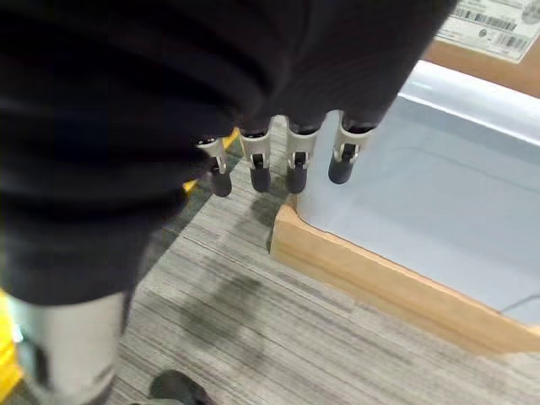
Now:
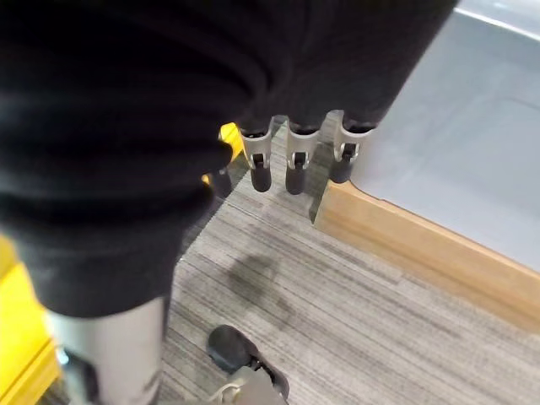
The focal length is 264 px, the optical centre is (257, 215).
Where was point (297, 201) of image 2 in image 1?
[255, 232]
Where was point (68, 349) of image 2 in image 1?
on the gripper
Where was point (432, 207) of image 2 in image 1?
[370, 239]
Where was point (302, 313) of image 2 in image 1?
[256, 348]
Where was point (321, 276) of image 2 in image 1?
[277, 307]
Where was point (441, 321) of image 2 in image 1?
[393, 348]
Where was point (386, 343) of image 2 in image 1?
[341, 375]
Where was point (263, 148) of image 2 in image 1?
on the gripper
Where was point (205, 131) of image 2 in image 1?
on the gripper
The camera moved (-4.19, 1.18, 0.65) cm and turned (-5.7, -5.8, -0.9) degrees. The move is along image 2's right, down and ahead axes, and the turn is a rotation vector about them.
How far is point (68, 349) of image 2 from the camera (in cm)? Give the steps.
In image 1: it moves with the camera, so can't triangulate
Estimated depth: about 6.8 cm
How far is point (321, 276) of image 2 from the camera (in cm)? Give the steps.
In image 1: (277, 307)
Lens distortion: small
Corrected for the turn = (277, 307) rotated by (5.7, 5.8, 0.9) degrees = (302, 280)
Parallax in x = 302 - 321 = -19 px
Pixels from centre = 302 - 257 = 45 px
Depth = (focal length * move right - pixels from centre * move ahead) / parallax = (264 * (-4.19) - 45 * 0.65) / (-19) = (-1106.16 - 29.25) / (-19) = -1135.41 / (-19) = 59.8 cm
